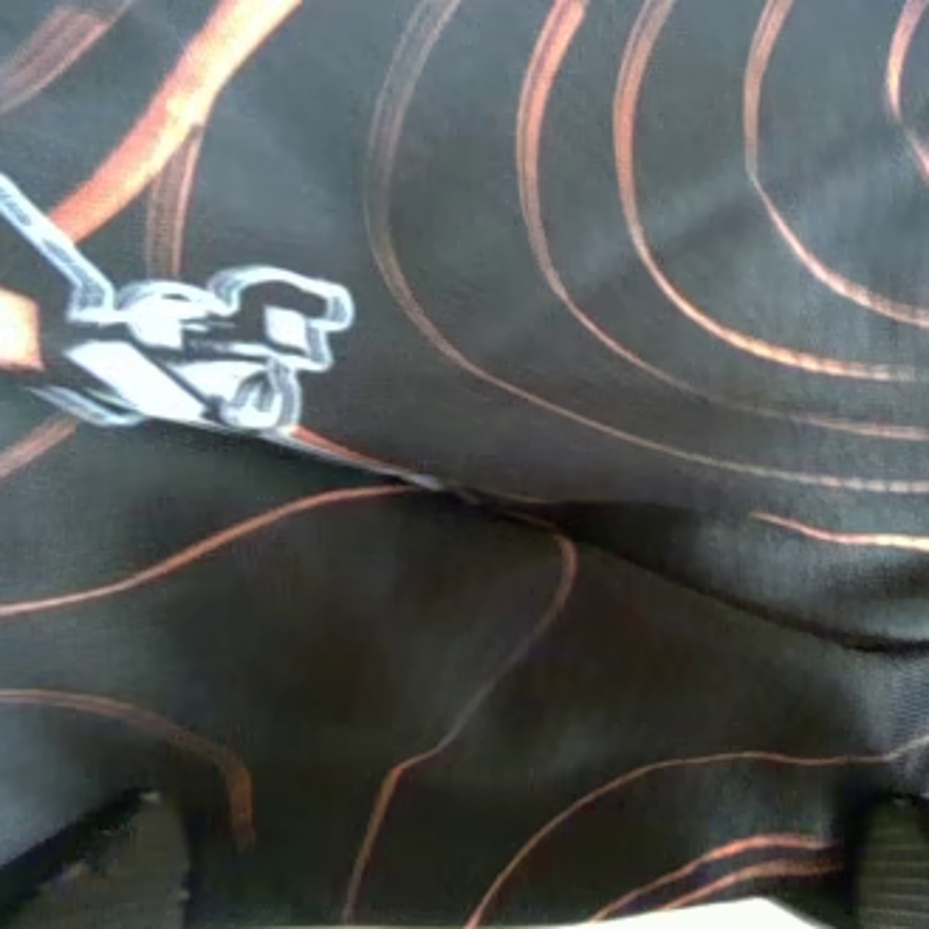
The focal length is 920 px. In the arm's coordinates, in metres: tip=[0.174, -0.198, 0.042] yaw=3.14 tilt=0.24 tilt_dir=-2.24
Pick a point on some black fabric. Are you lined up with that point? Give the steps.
Black fabric: pixel (537, 693)
Spot straight below the gripper: (517, 840)
Error right in the image ≈ 0.002 m
Error up in the image ≈ 0.016 m
Image right, in the arm's axes = (cos(yaw), sin(yaw)) = (cos(3.14), sin(3.14)) = (-1.000, 0.002)
Image up, in the arm's axes = (-sin(yaw), cos(yaw)) = (-0.002, -1.000)
Move = error right × image right + error up × image up = 0.002 × (-1.000, 0.002) + 0.016 × (-0.002, -1.000) = (-0.002, -0.016) m
Target = tip + move = (0.174, -0.198) + (-0.002, -0.016) = (0.172, -0.214) m
Length of the move = √((-0.002)² + (-0.016)²) = 0.016 m
Lined up (within 0.02 m)? 0.016 < 0.02, so yes
